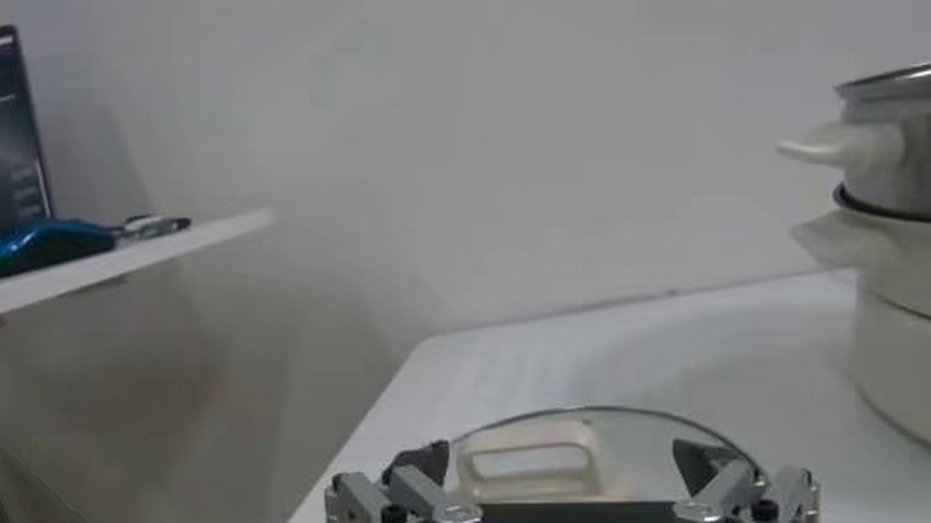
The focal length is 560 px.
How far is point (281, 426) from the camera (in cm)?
83.0
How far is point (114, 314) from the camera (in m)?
0.796
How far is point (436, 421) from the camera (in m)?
0.514
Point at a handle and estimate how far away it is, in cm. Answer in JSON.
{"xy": [851, 147], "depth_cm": 30.6}
